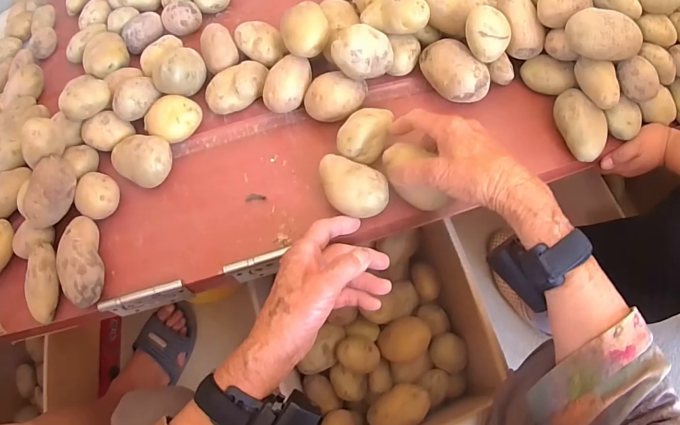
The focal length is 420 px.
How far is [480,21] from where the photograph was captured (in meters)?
0.386

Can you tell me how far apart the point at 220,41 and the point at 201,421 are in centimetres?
39.3

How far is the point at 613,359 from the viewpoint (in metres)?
0.235

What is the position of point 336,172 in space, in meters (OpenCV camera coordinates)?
(-0.004, -0.036, 0.379)

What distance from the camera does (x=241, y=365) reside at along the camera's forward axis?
28.4 cm

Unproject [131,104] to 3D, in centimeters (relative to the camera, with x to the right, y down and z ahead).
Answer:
(-23.6, -11.4, 40.9)

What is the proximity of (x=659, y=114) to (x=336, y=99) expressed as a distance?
40.6 cm

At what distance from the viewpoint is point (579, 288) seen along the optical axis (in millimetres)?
260

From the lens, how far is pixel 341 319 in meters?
0.586

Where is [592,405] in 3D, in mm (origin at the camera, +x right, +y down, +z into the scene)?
(175, 145, 236)

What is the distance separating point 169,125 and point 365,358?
38.9 cm

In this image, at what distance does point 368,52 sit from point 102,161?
0.333m

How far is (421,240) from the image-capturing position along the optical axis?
663 mm

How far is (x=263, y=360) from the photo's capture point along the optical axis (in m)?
0.286

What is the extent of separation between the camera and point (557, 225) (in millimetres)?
275

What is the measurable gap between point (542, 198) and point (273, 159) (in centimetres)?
27.4

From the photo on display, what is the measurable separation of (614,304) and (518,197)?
0.369 ft

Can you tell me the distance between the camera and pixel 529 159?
1.426 feet
